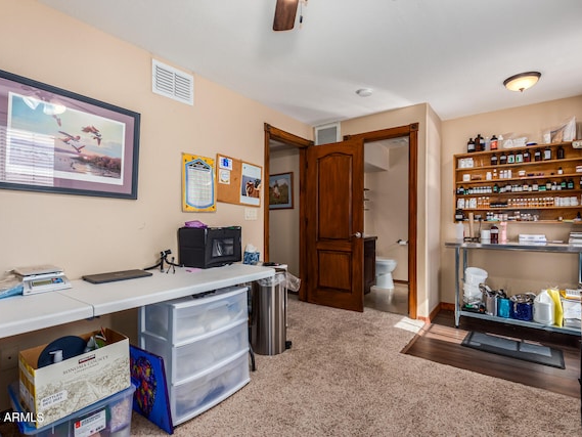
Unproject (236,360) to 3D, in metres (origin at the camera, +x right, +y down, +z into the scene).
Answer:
(-0.35, 0.92, 1.98)

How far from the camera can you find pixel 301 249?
4.15 meters

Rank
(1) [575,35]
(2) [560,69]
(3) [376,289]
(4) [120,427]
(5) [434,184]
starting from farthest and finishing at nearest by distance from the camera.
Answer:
(3) [376,289] > (5) [434,184] > (2) [560,69] > (1) [575,35] > (4) [120,427]

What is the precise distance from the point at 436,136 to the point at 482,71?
1.09 meters

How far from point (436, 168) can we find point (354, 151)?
100 cm

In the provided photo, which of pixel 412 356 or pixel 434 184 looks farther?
pixel 434 184

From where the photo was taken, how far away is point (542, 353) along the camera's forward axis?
253 centimetres

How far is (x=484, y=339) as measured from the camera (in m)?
2.83

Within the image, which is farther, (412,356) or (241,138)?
(241,138)

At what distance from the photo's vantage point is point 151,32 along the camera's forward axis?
2128mm

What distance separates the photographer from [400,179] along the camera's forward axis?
212 inches

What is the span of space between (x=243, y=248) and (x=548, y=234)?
3.26m

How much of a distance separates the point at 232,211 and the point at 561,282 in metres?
3.49

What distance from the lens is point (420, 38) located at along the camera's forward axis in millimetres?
2118

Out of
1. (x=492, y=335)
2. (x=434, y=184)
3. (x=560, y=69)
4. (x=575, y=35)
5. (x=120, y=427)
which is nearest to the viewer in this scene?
(x=120, y=427)

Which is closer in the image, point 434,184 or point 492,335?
point 492,335

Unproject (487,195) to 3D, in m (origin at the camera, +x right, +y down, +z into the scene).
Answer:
(2.30, -0.27, 3.50)

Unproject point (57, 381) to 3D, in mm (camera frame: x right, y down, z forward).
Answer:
(-992, 692, 1328)

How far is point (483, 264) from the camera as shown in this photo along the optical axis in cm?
357

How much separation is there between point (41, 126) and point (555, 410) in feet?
11.4

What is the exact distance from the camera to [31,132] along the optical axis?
1787 mm

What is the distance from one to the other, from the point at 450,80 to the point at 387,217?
9.96ft

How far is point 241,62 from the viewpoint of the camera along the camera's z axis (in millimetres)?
2500
